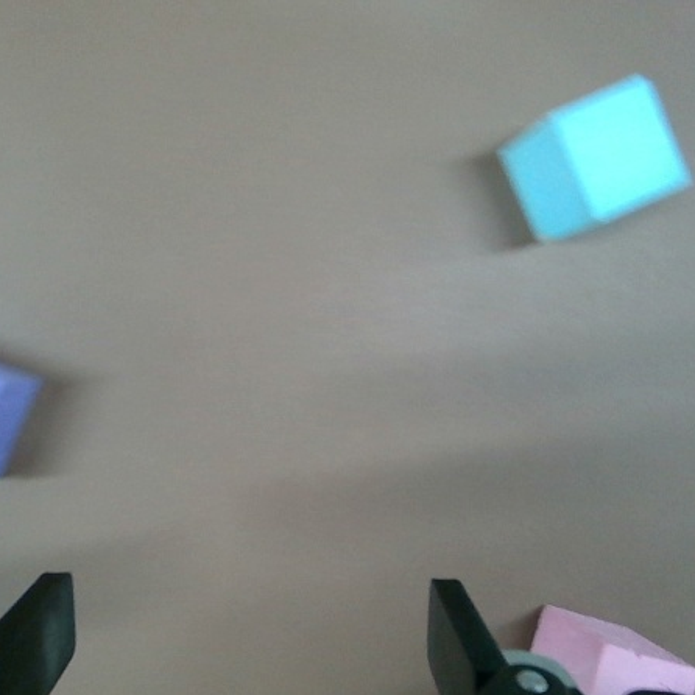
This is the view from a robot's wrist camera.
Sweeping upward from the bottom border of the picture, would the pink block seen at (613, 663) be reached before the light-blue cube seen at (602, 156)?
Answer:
yes
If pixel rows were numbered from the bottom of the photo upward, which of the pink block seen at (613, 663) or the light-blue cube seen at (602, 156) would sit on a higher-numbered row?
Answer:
the light-blue cube
